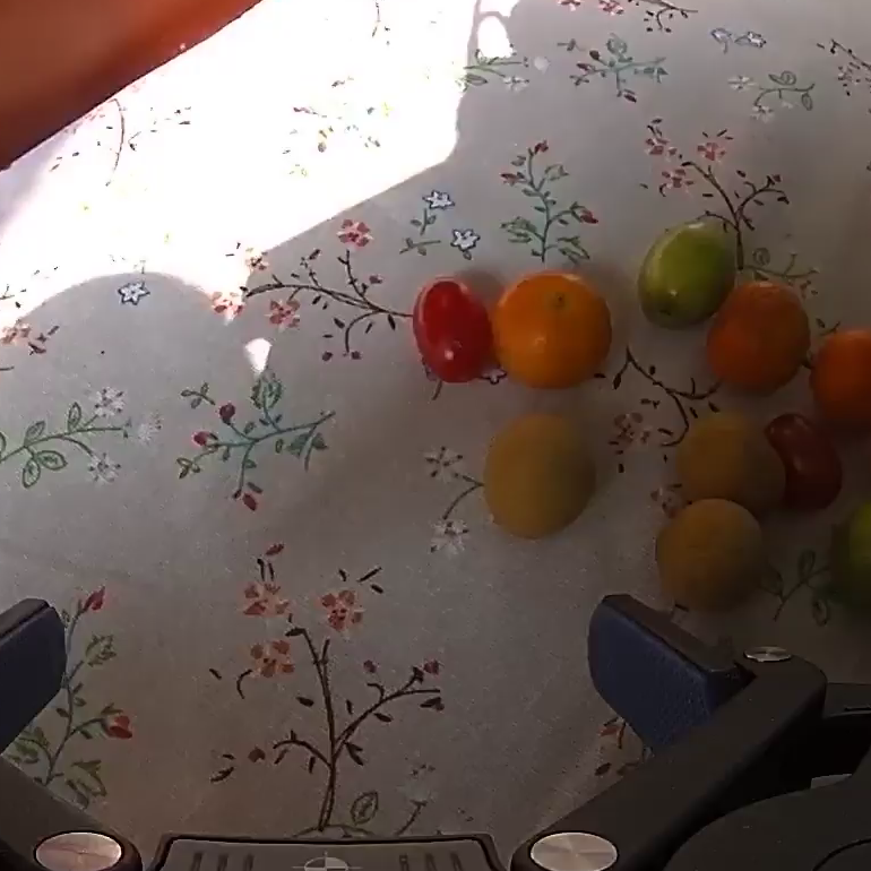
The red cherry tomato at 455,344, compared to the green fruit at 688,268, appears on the left side in the image.
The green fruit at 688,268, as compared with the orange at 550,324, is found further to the right in the image.
